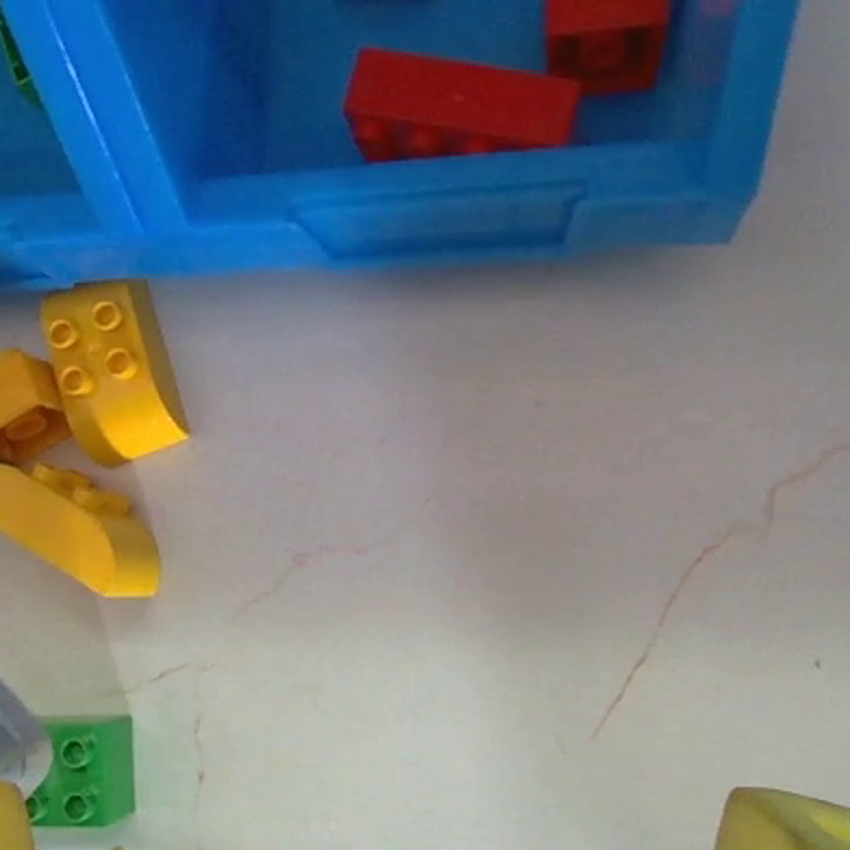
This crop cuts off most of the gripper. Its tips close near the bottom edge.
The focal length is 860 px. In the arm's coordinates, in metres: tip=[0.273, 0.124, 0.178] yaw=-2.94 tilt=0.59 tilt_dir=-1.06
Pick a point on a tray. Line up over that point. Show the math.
Tray: pixel (433, 218)
Going straight down, the gripper lands at: (482, 685)
Offset right in the picture: about -0.009 m
Offset up in the picture: about 0.123 m
Picture right, in the arm's axes = (cos(yaw), sin(yaw)) = (cos(-2.94), sin(-2.94)) = (-0.980, -0.200)
Picture up, in the arm's axes = (-sin(yaw), cos(yaw)) = (0.200, -0.980)
Move = offset right * picture right + offset up * picture up = -0.009 * (-0.980, -0.200) + 0.123 * (0.200, -0.980) = (0.033, -0.119) m
New position = tip + move = (0.273, 0.124) + (0.033, -0.119) = (0.306, 0.005) m
Length of the move = sqrt(0.033^2 + (-0.119)^2) = 0.123 m
Already lined up (within 0.02 m)? 0.123 >= 0.02, so no
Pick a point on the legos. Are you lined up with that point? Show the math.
Legos: pixel (107, 370)
Going straight down, the gripper lands at: (482, 685)
Offset right in the picture: about -0.113 m
Offset up in the picture: about 0.095 m
Picture right, in the arm's axes = (cos(yaw), sin(yaw)) = (cos(-2.94), sin(-2.94)) = (-0.980, -0.200)
Picture up, in the arm's axes = (-sin(yaw), cos(yaw)) = (0.200, -0.980)
Move = offset right * picture right + offset up * picture up = -0.113 * (-0.980, -0.200) + 0.095 * (0.200, -0.980) = (0.130, -0.071) m
New position = tip + move = (0.273, 0.124) + (0.130, -0.071) = (0.403, 0.053) m
Length of the move = sqrt(0.130^2 + (-0.071)^2) = 0.148 m
Lined up (within 0.02 m)? 0.148 >= 0.02, so no
